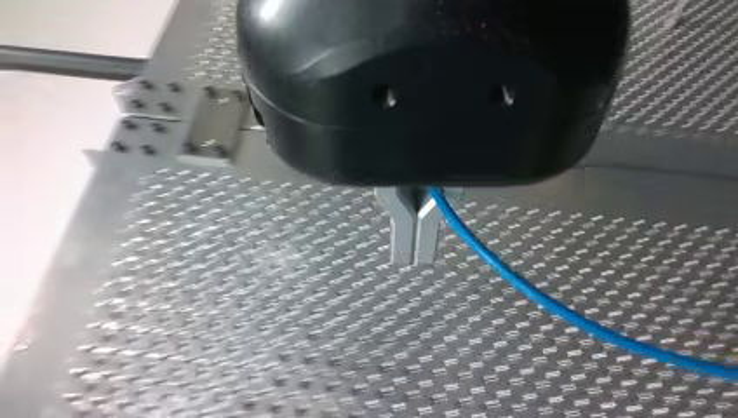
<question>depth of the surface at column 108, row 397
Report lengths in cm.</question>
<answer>Approximately 39.6 cm.</answer>
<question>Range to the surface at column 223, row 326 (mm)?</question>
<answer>Approximately 430 mm.</answer>
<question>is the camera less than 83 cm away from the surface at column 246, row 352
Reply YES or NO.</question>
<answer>YES.</answer>
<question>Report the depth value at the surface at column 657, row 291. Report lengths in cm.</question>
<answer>Approximately 46.2 cm.</answer>
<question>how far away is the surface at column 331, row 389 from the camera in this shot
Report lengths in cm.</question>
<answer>Approximately 40.4 cm.</answer>
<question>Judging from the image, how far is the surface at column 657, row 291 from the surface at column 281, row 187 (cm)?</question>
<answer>Approximately 35.3 cm.</answer>
